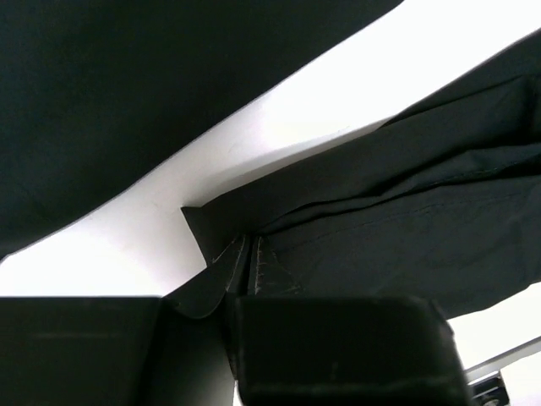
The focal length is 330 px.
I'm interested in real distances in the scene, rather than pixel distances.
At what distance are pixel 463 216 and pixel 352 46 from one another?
12.5 cm

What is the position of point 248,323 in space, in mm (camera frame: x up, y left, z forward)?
(-12, 2, 33)

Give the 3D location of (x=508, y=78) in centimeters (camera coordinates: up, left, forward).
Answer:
(5.8, -11.1, 14.9)

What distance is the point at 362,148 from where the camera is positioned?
154 mm

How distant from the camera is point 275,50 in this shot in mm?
124

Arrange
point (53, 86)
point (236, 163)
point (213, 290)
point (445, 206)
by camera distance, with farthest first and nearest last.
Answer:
point (445, 206) > point (236, 163) > point (53, 86) > point (213, 290)

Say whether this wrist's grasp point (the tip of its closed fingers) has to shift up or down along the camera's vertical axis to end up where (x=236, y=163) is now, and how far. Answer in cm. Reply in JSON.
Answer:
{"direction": "up", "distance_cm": 3.6}

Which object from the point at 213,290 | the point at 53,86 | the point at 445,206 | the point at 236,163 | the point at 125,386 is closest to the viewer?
the point at 125,386

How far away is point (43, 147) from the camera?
0.129 m

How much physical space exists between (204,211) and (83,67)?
0.076 m

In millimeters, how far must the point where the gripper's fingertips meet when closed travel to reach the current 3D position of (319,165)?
48

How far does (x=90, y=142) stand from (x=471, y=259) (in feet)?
0.756

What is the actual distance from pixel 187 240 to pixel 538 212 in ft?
0.701

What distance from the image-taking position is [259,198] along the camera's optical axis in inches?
6.22

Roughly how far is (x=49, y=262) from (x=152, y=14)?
0.421 feet

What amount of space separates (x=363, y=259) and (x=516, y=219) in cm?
10.3

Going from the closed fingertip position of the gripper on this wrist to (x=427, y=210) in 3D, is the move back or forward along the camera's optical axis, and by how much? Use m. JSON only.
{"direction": "forward", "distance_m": 0.034}

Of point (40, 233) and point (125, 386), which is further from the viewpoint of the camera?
point (40, 233)

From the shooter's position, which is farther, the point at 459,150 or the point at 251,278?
the point at 459,150

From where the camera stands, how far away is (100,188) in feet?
0.470

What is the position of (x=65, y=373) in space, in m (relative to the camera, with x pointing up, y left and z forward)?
(-0.015, 0.018, 0.030)

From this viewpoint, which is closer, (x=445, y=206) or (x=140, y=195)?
(x=140, y=195)

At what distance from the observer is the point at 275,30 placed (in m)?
0.119

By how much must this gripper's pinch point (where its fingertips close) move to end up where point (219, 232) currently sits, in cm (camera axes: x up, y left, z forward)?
(0.4, 1.6, 1.2)

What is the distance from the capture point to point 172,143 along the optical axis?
0.453 feet

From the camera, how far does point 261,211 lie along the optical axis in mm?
161

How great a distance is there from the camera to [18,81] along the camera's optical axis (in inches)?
4.49
